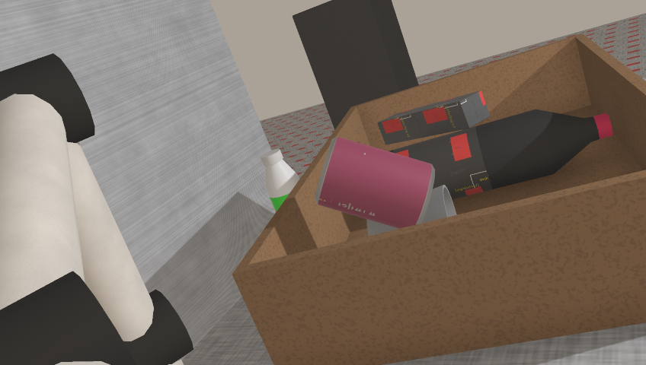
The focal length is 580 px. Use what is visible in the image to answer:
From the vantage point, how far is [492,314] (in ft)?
1.56

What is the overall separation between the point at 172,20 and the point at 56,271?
1.04 metres

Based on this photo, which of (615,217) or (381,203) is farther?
(381,203)

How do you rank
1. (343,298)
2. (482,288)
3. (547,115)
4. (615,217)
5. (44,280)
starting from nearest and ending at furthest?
(44,280), (615,217), (482,288), (343,298), (547,115)

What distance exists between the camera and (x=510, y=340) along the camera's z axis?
48.1 cm

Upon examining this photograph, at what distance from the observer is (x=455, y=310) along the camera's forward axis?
1.582 ft

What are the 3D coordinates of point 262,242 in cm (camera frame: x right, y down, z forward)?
(-5.9, 5.9, 56.6)

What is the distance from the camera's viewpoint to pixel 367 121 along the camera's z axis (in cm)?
105.2

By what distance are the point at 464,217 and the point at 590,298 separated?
0.12 m

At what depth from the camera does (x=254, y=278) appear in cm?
51.6

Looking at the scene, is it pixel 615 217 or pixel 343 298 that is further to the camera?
pixel 343 298

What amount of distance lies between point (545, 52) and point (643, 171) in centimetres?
57.7

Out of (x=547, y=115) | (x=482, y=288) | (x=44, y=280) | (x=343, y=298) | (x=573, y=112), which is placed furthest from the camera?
(x=573, y=112)

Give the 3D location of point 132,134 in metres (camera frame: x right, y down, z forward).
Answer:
(-0.354, -0.090, 1.076)

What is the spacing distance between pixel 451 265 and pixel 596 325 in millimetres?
122

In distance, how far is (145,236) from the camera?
106.2 cm

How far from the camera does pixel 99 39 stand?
104.8 centimetres

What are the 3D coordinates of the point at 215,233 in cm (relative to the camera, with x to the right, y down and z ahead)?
(-22.5, 10.8, 121.9)

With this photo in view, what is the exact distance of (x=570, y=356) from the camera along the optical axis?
0.44 meters

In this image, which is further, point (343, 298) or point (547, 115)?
point (547, 115)

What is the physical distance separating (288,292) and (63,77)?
0.828 ft

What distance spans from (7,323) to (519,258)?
360 millimetres

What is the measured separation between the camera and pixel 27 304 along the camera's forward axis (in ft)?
0.73
